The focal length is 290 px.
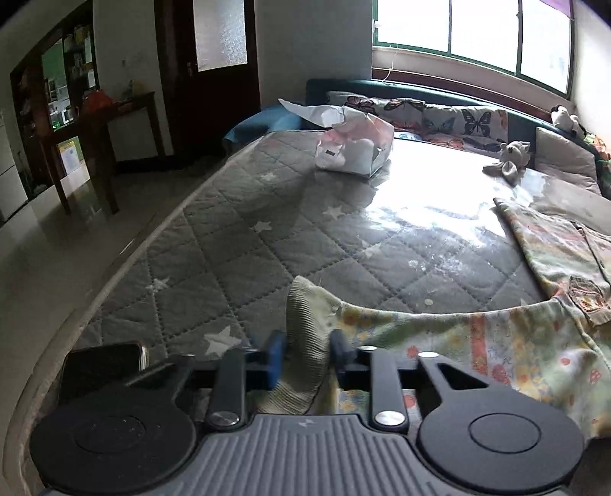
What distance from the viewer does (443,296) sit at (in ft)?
0.657

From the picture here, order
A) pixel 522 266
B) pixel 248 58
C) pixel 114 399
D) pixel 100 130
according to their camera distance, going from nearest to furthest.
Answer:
pixel 114 399 → pixel 522 266 → pixel 248 58 → pixel 100 130

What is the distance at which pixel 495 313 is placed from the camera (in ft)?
0.566

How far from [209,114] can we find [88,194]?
1.477 meters

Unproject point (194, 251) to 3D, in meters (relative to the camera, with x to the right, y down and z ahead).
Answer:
(-0.105, -0.015, 0.249)

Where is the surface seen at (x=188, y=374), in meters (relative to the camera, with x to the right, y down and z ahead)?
(-0.037, 0.033, 0.079)

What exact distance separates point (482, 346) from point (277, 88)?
1996 mm

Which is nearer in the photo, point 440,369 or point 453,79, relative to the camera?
point 440,369

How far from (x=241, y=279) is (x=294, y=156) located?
281mm

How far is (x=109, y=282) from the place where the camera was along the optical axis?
22.0 cm

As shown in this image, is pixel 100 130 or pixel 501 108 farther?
pixel 100 130

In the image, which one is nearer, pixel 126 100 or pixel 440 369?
pixel 440 369

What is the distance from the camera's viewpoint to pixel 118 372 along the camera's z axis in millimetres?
141

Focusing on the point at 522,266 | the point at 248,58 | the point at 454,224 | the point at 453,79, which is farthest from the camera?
the point at 453,79

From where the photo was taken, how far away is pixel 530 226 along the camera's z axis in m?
0.274

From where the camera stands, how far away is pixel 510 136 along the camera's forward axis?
4.351ft

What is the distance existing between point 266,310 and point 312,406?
8.0 centimetres

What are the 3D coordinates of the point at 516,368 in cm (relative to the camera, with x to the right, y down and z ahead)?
(13.8, 6.7, 14.1)

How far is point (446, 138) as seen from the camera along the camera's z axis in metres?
1.362

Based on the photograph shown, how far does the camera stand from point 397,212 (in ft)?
0.957

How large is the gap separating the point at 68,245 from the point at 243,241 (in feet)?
6.816

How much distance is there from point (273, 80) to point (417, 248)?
6.225ft

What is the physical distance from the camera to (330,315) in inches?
6.73
